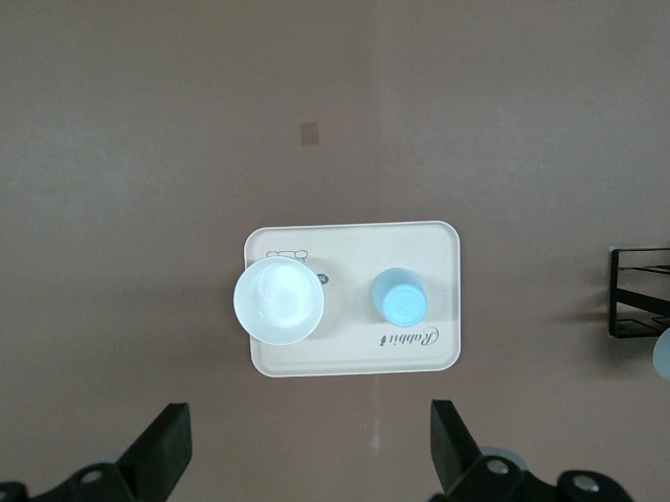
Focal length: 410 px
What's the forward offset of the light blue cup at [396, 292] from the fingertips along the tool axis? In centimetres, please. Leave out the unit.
33.2
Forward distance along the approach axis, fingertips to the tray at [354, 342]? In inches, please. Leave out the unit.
16.8
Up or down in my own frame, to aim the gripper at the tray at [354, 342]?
down
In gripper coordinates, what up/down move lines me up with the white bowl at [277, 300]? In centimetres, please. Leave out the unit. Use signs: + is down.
3.8
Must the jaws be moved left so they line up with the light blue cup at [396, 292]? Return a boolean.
False
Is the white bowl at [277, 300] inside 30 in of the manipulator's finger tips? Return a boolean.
True
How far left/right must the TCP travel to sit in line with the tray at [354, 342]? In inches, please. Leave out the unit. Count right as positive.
1.3
